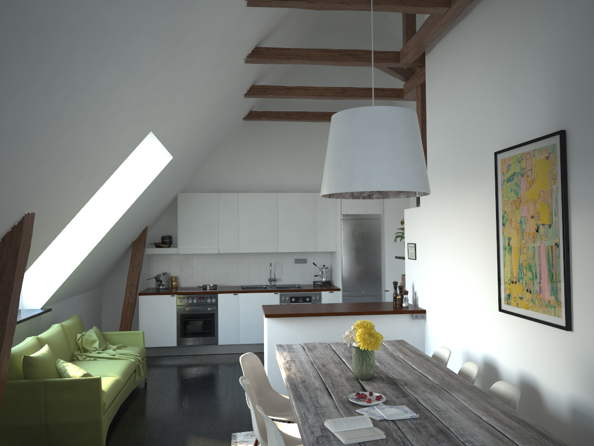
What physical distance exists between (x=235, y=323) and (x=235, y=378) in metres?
1.36

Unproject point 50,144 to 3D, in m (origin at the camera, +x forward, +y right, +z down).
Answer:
(2.86, -1.37, -0.44)

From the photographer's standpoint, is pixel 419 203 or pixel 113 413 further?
pixel 419 203

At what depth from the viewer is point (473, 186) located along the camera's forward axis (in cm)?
427

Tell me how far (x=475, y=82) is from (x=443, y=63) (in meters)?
0.76

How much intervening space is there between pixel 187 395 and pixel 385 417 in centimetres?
352

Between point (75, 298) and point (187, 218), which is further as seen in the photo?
point (187, 218)

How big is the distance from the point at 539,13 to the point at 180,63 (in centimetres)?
244

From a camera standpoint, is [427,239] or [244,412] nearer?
[244,412]

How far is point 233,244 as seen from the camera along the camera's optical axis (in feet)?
25.4

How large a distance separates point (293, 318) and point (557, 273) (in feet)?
9.10

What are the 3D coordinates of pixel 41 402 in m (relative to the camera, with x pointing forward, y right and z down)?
(3.97, -1.97, 1.38)

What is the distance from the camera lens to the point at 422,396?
114 inches

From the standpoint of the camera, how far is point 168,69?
3.58 meters

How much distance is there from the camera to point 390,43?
7.74 m

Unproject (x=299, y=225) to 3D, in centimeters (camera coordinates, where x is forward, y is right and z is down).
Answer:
(787, 4, 4)

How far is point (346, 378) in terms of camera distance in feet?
10.8

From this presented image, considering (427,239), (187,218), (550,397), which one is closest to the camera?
(550,397)

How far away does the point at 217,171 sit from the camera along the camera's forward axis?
27.0 ft

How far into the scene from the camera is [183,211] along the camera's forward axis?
769cm

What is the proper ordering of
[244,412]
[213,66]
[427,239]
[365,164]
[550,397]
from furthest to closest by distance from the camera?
[427,239], [244,412], [213,66], [550,397], [365,164]

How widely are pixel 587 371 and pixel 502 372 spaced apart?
97 cm

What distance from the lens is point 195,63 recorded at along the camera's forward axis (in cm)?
399
